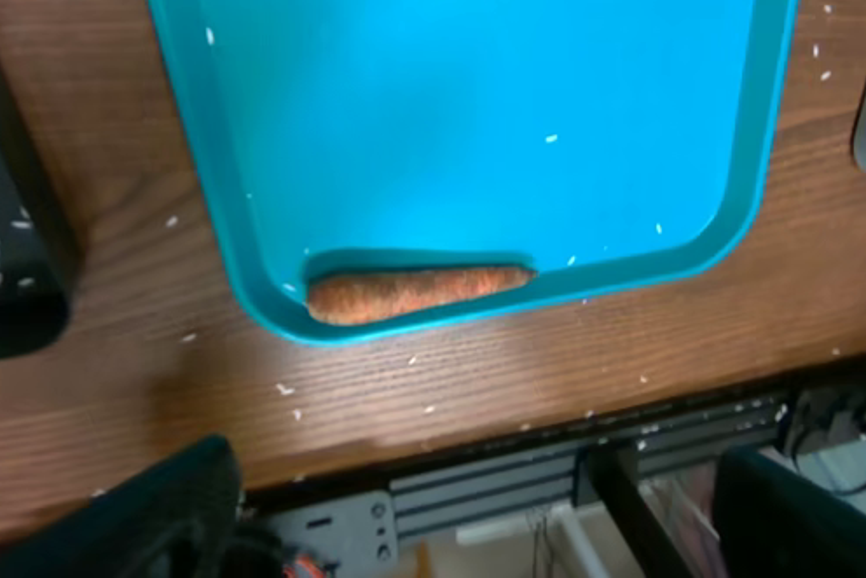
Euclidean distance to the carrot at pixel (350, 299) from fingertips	7.9in.
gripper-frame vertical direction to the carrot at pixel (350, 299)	Down.
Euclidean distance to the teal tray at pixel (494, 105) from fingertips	8.8in.
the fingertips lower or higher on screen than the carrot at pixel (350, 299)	Lower.
